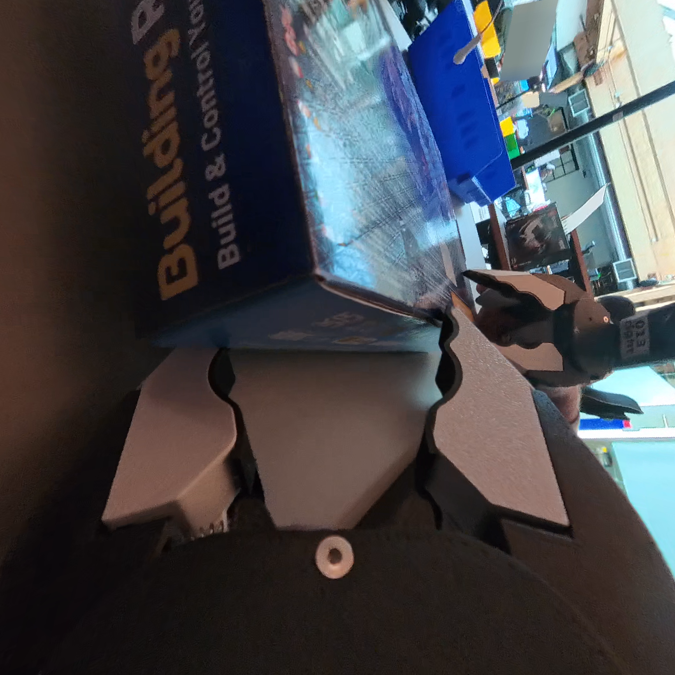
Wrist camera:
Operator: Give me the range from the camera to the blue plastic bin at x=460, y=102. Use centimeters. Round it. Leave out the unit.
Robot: 54
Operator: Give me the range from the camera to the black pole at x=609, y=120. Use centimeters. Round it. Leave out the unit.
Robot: 124
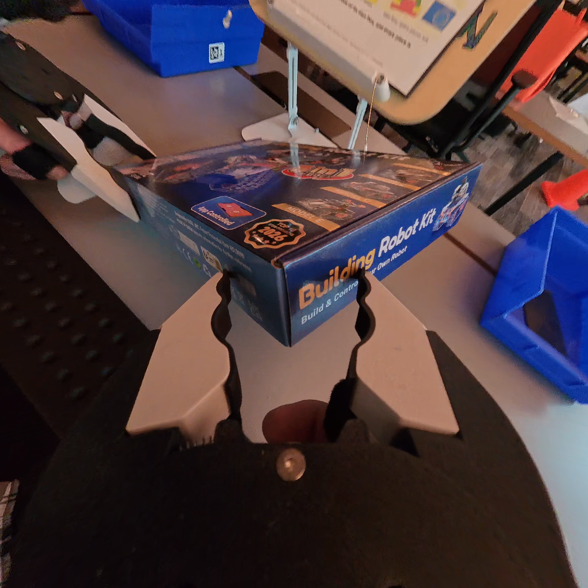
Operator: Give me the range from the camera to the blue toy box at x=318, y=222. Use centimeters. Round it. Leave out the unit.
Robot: 13
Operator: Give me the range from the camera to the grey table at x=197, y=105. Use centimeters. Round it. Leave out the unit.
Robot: 48
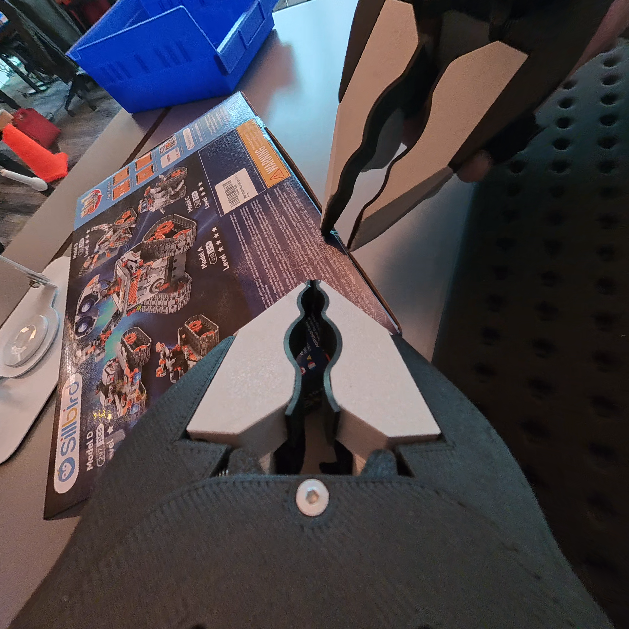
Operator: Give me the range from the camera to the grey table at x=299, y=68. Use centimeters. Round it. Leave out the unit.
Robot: 38
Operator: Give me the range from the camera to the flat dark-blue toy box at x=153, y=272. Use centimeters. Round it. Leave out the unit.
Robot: 20
